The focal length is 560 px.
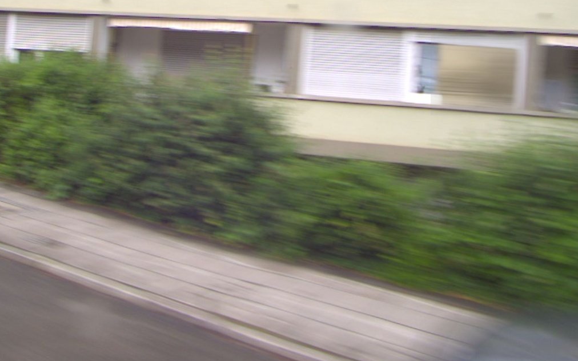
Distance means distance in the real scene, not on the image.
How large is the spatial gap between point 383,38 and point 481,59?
2097 millimetres

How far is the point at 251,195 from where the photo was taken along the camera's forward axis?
24.3 ft

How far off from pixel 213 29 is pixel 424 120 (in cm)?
493

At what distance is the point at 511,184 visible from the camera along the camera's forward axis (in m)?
6.09

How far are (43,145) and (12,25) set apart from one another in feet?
19.4

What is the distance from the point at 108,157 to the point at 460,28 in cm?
772

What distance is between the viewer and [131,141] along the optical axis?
7656mm

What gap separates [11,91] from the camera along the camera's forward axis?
920 cm

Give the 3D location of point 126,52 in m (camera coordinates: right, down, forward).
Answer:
(-4.22, -3.20, 14.06)

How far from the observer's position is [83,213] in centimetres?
784

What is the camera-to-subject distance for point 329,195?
670cm

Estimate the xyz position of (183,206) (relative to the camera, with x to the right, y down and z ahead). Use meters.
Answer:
(-1.44, 0.35, 7.56)

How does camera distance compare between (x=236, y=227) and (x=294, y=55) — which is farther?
(x=294, y=55)

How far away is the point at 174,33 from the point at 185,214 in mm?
7698

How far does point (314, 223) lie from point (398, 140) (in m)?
5.97

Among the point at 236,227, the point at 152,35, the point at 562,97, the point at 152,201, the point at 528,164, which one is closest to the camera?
the point at 528,164

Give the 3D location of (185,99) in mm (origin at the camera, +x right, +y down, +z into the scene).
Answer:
(-1414, -1066, 7557)

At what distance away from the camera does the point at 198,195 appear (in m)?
7.46

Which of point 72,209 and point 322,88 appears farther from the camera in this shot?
point 322,88

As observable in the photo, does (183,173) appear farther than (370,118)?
No

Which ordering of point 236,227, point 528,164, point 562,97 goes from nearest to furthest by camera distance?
1. point 528,164
2. point 236,227
3. point 562,97

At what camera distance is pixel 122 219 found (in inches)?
310

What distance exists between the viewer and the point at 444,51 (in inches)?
479
